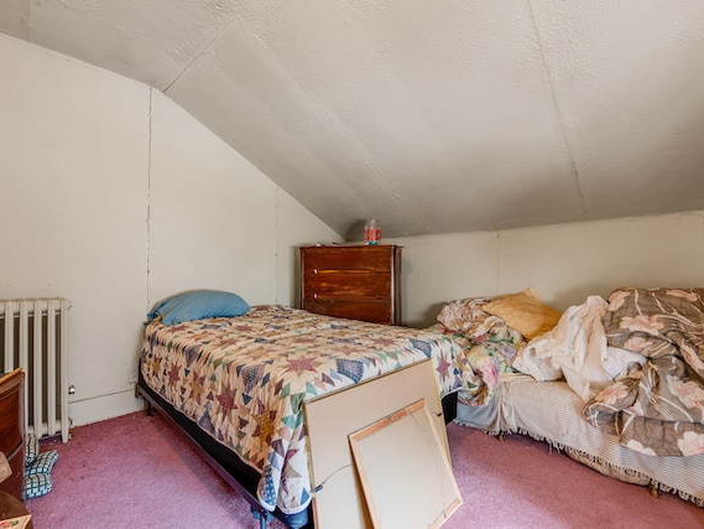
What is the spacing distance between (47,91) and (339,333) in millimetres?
2522

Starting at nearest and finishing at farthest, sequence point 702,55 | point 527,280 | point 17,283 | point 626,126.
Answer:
point 702,55
point 626,126
point 17,283
point 527,280

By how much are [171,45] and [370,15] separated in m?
1.39

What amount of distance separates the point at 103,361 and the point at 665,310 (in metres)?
3.60

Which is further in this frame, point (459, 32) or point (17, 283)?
point (17, 283)

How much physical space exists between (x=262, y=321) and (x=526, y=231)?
7.49 ft

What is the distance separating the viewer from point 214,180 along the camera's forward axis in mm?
3012

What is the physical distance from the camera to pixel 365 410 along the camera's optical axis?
1.38m

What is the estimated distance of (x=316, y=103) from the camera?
2258 millimetres

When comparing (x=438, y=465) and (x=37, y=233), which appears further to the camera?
(x=37, y=233)

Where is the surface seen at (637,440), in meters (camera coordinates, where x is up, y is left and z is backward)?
(-0.84, -1.36, -1.58)

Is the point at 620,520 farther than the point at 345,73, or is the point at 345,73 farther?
the point at 345,73

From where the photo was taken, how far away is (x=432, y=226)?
3221 millimetres

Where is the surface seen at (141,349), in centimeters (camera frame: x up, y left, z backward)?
(-65, 161, -254)

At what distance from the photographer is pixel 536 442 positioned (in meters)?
2.09

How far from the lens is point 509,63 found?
1.62 metres

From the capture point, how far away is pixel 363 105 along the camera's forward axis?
7.05 feet

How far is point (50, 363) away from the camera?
204 centimetres

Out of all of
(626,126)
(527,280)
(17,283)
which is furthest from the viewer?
(527,280)

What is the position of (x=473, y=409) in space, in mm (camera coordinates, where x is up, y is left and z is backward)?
(-977, -819, -2235)

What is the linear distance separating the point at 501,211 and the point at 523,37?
4.62ft

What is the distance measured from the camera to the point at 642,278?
2273 millimetres

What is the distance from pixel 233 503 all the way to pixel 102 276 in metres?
1.83
